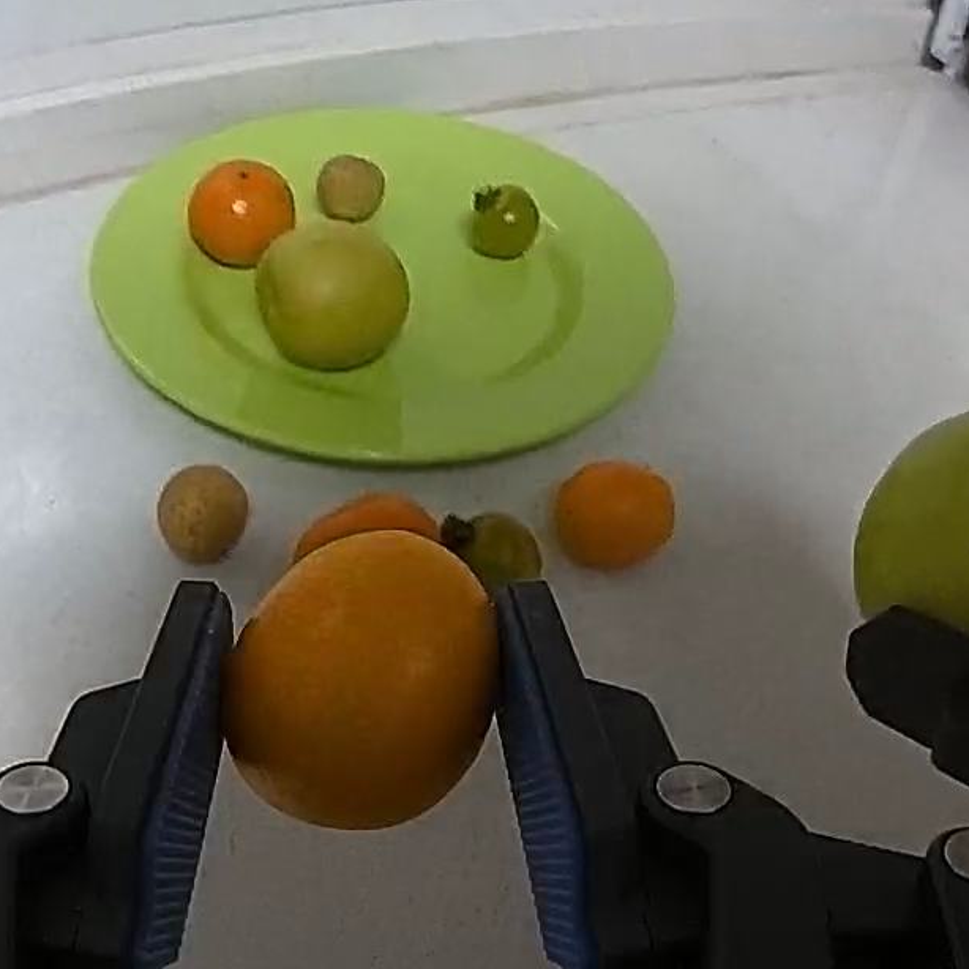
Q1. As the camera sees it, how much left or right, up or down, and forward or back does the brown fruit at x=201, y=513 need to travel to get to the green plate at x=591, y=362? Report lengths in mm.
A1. Right by 127 millimeters, up by 43 millimeters, forward by 67 millimeters

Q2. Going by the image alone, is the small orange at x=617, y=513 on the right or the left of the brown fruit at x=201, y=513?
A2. Right

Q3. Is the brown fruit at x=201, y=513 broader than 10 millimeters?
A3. Yes

